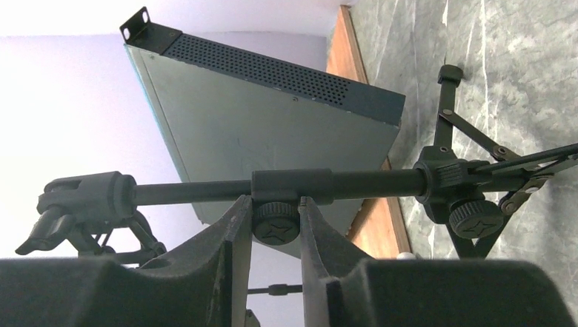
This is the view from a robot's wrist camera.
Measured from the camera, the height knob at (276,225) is 0.14 m away.
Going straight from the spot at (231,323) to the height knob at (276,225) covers 0.05 m.
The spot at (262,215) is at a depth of 0.14 m.
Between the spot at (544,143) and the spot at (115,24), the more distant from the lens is the spot at (115,24).
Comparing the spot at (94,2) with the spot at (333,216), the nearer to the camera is the spot at (333,216).
